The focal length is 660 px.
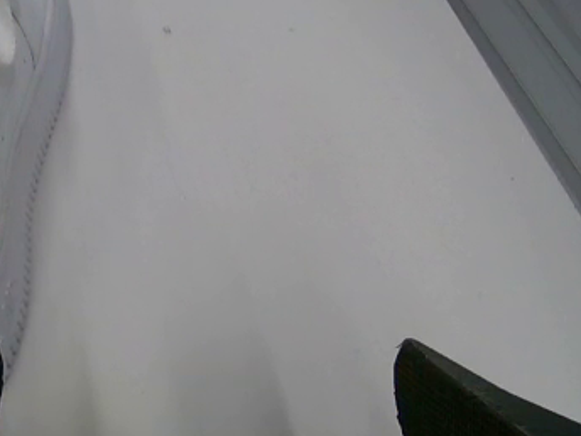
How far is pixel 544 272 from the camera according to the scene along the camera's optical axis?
0.25 m

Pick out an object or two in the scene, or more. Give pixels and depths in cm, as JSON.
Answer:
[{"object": "raised rail", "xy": [578, 97], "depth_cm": 34.5}]

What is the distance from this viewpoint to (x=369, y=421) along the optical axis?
0.21m

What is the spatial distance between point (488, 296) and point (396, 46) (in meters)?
0.13

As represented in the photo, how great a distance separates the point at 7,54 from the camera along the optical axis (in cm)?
20.3

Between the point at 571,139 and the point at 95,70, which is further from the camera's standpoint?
the point at 571,139

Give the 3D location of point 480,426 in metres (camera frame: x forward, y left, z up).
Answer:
(0.109, -0.031, -0.034)

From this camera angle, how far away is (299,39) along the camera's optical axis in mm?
318

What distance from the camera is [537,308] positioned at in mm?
245

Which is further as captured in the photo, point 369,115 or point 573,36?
point 573,36

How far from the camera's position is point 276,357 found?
8.75 inches

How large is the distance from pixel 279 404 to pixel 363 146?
118mm

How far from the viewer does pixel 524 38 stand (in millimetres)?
365

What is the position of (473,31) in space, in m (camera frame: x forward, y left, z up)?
(0.365, -0.093, 0.095)

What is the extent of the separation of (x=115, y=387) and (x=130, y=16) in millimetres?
189

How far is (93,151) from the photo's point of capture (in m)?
0.27

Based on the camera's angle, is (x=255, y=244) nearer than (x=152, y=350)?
No

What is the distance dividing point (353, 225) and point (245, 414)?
0.282 ft
